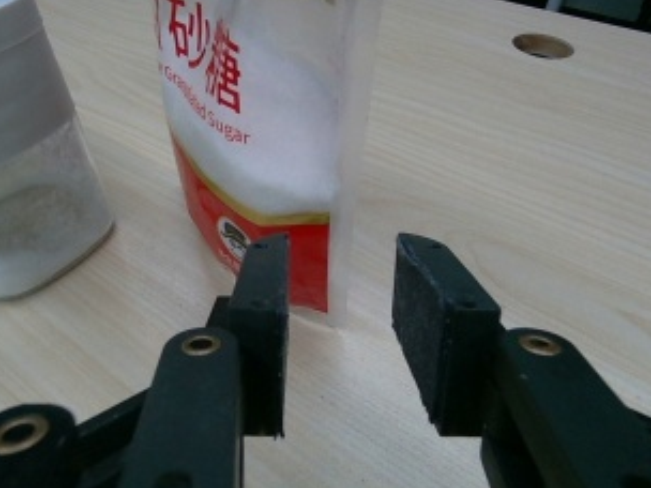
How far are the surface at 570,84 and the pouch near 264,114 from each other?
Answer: 310 mm
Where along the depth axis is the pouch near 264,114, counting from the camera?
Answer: 130 mm
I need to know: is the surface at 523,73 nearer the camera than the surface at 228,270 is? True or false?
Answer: False
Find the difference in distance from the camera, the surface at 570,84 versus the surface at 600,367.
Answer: 159 mm
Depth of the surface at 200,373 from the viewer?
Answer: 63 mm
